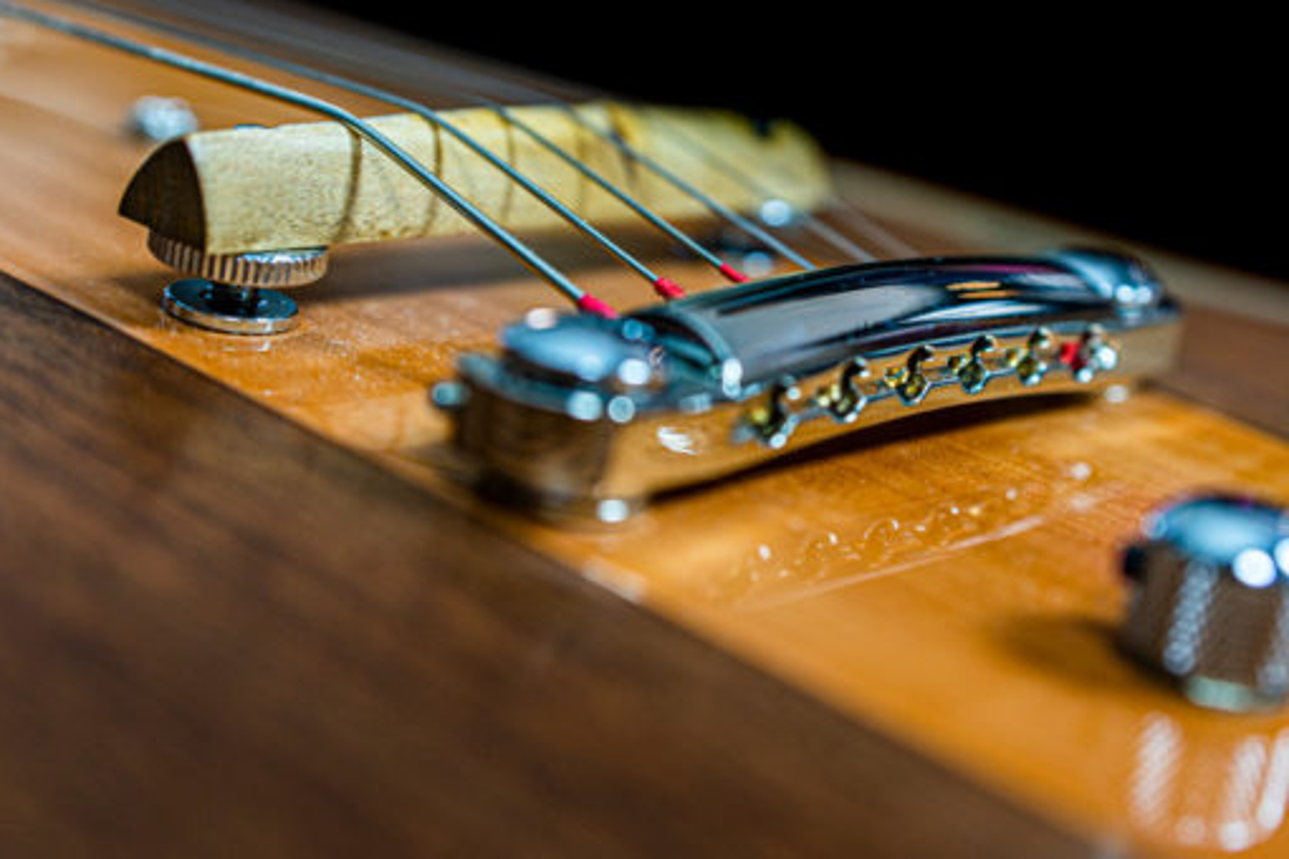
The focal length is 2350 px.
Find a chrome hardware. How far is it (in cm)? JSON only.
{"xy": [784, 367], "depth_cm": 24.1}
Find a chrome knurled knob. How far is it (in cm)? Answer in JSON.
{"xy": [1229, 600], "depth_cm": 21.1}
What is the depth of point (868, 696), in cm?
20.4
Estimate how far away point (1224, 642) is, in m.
0.21
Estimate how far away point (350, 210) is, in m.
0.28
